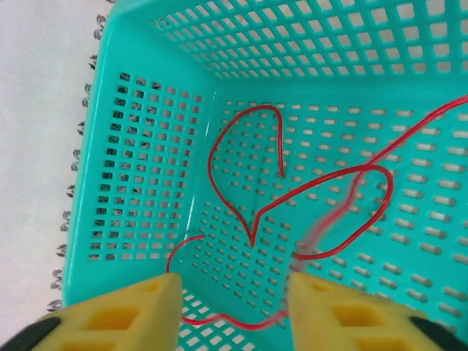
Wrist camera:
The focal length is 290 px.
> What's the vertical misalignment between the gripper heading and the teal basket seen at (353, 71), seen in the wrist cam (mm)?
up: 55 mm
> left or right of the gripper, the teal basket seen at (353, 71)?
right
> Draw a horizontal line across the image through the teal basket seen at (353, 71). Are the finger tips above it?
no
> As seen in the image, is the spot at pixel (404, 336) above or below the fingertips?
below
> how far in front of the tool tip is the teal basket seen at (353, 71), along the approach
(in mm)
118 mm
